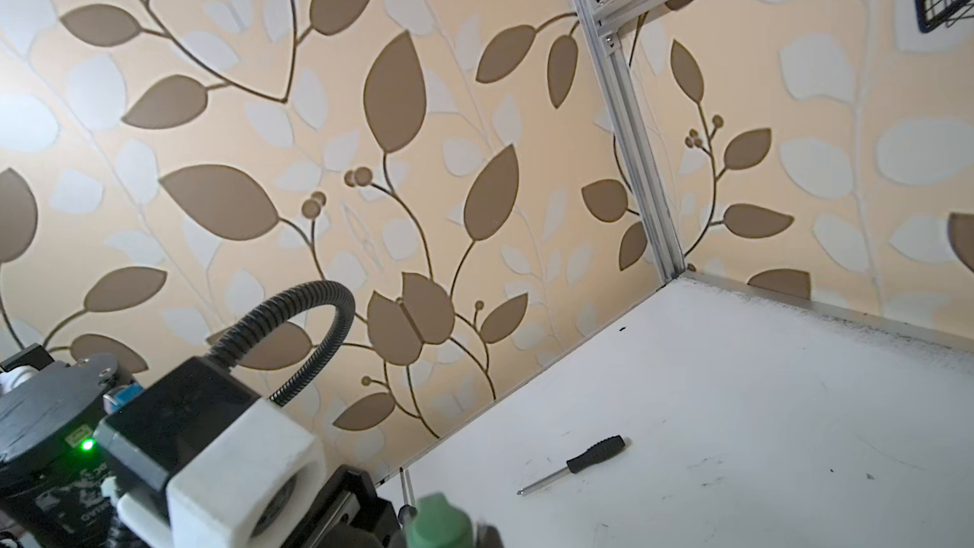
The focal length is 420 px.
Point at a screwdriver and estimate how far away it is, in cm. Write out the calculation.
Pixel: (605, 448)
Edge pixels: (517, 494), (624, 440)
Size in pixels = √((624 - 517)² + (494 - 440)²) = 120 px
Real size ≈ 14.7 cm
Distance = focal length · real size / size in pixels = 420 · 14.7 / 120 = 51.5 cm
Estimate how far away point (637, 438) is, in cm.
52.8
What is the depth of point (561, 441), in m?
0.586
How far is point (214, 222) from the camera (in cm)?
61.5
